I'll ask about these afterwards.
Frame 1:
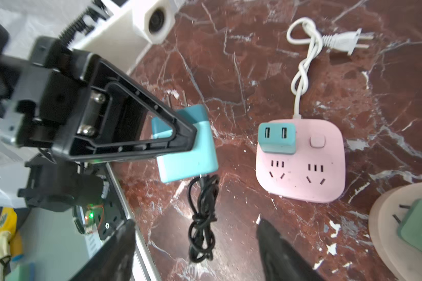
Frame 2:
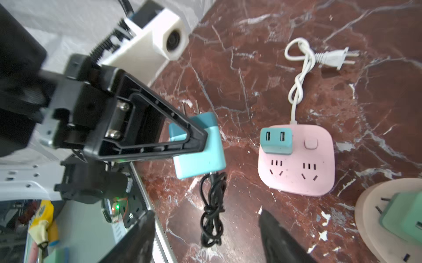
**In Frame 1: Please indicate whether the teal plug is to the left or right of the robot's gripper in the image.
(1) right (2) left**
1

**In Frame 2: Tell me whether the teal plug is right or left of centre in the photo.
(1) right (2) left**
1

